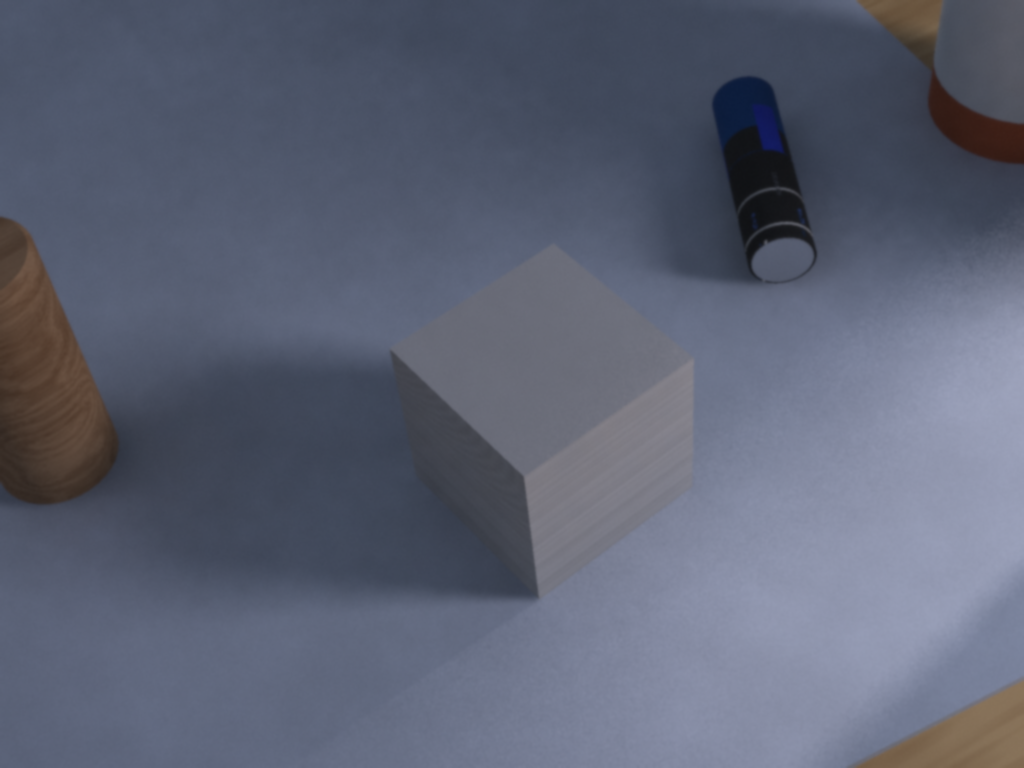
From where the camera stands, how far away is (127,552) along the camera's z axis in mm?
396

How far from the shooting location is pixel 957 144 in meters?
0.464

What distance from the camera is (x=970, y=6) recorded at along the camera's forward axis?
430 mm

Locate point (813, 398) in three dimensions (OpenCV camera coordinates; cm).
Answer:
(7.6, 0.4, 41.0)

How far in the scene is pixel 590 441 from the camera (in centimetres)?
35.0

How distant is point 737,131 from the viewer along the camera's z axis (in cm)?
45.1

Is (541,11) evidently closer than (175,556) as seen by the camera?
No

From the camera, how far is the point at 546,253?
0.382m

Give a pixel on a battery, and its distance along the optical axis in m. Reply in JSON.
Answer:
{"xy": [763, 181], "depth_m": 0.435}

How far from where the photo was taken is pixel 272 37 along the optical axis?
52.1 cm

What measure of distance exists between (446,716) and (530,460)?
63mm

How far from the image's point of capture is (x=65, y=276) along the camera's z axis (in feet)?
1.506

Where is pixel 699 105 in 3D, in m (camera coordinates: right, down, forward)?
(0.056, -0.083, 0.484)

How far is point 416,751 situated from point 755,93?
0.212 metres

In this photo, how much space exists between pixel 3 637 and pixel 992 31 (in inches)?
11.60

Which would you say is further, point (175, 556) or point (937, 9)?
point (937, 9)

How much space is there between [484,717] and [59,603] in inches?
4.26

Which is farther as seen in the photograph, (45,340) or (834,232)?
(834,232)
